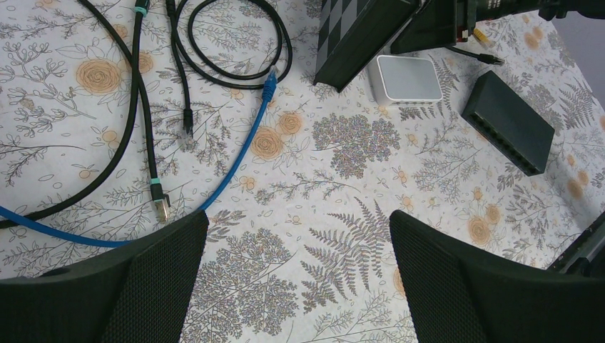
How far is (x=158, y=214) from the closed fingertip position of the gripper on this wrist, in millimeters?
202

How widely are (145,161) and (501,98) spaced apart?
522mm

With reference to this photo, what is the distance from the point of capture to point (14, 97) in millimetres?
278

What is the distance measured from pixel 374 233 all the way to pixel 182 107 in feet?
0.867

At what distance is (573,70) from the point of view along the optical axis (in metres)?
0.643

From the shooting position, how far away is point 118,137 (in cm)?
30.0

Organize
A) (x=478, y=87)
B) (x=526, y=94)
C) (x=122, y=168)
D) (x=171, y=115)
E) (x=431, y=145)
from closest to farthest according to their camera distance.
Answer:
(x=122, y=168) → (x=171, y=115) → (x=431, y=145) → (x=478, y=87) → (x=526, y=94)

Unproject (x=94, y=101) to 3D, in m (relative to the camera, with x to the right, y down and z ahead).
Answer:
(-0.207, -0.073, 0.300)

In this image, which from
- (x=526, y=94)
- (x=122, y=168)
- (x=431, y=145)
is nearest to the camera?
(x=122, y=168)

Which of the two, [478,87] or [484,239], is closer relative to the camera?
[484,239]

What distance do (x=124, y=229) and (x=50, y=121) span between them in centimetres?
12.2

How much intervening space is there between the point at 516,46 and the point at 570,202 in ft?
1.012

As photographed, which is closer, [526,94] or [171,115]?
[171,115]

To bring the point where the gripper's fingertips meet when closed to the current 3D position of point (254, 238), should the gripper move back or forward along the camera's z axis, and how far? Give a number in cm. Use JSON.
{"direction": "forward", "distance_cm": 17.3}

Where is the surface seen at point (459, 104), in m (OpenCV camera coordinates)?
(0.250, -0.113, 0.490)

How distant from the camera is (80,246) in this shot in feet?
0.875

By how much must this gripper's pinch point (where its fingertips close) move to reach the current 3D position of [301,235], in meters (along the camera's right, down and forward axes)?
(-0.001, 0.048, 0.192)

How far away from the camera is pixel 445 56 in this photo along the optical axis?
1.666 feet

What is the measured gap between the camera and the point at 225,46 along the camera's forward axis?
1.204ft

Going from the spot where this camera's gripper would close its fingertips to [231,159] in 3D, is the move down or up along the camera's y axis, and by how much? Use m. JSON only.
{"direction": "up", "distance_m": 0.035}

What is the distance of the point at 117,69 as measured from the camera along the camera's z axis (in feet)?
1.034

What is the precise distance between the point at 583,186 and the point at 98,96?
76.0 cm

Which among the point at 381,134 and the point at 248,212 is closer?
the point at 248,212

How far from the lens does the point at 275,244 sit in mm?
329

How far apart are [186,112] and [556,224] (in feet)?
1.926

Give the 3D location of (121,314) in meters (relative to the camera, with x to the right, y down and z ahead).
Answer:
(-0.047, 0.036, 0.078)

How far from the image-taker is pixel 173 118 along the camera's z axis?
0.324 metres
